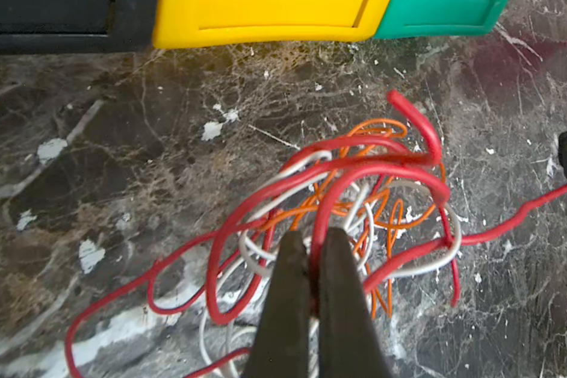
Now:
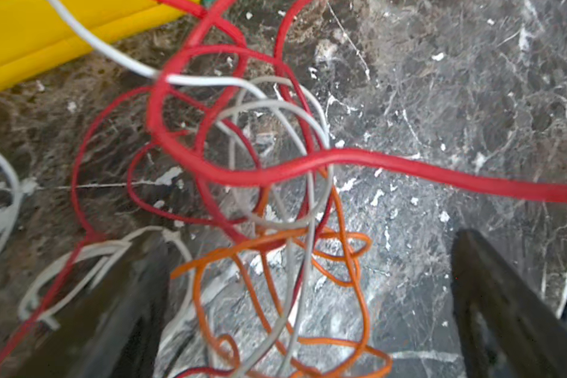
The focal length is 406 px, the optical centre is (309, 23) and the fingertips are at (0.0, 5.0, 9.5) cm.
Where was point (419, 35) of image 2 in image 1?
[479, 128]
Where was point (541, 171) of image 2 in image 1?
[550, 279]
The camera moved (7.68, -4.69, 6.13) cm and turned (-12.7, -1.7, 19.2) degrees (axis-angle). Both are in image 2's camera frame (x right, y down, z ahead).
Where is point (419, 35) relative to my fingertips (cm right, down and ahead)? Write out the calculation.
In image 1: (479, 128)
Lens distortion: small
Corrected for the turn = (479, 128) rotated by (12.7, 1.7, -19.2) degrees = (500, -25)
Shift in x = 500 - 419 = 81 px
Pixels from centre = 500 - 309 = 191 px
Depth = (focal length * move right - pixels from centre * move ahead) / shift = (406 * 7.68 - 191 * 6.13) / 81 = (3118.08 - 1170.83) / 81 = 1947.25 / 81 = 24.0 cm
Right of the camera = (x - centre x) * depth / focal length = (419 - 309) * 24.0 / 406 = 6.5 cm
Down from the camera = (y - centre y) * depth / focal length = (35 - 23) * 24.0 / 406 = 0.7 cm
Offset = (right, down, depth) - fingertips = (6.5, 0.7, 24.0) - (0.0, 5.0, 9.5) = (6.5, -4.3, 14.5) cm
Between the fingers? no
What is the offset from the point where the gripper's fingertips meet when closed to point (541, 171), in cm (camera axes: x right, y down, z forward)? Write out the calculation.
In image 1: (550, 279)
Lens distortion: small, but non-square pixels can throw off triangulation
Depth ≈ 25.2 cm
Right of the camera ≈ 14.4 cm
Down from the camera ≈ 8.6 cm
Offset = (right, down, depth) - fingertips = (14.4, 8.6, 25.2) - (0.0, 5.0, 9.5) = (14.4, 3.6, 15.7) cm
Between the fingers? no
